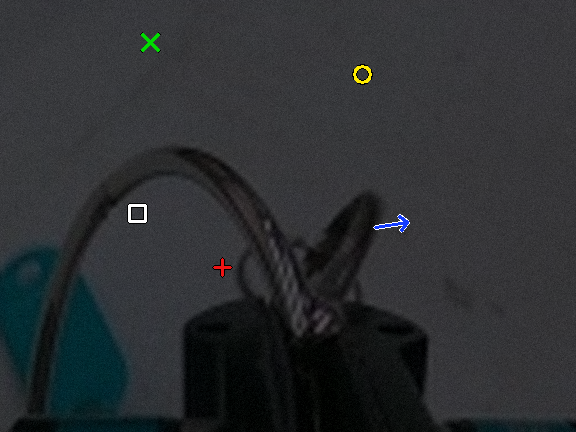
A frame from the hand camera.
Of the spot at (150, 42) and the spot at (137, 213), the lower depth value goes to the spot at (137, 213).
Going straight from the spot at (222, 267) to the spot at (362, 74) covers 8 centimeters.
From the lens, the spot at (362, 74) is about 28 centimeters away.
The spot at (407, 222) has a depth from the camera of 25 centimeters.
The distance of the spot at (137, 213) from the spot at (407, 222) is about 7 centimeters.
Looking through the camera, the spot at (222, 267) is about 23 centimeters away.
